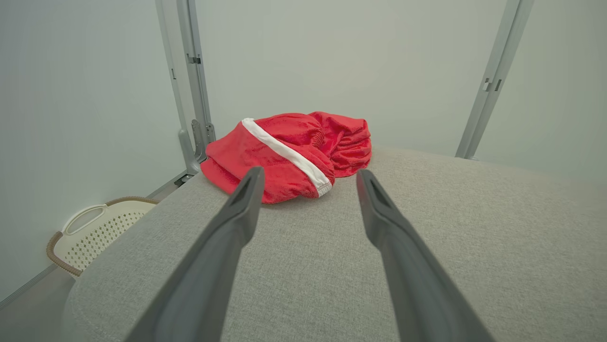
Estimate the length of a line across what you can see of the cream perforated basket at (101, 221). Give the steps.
True span ≈ 21.6 cm
Edge pixels: (56, 264), (128, 196)
Span in the image = √((128 - 56)² + (264 - 196)²) = 99 px
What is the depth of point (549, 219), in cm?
29.4
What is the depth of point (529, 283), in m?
0.216
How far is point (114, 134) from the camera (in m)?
0.609
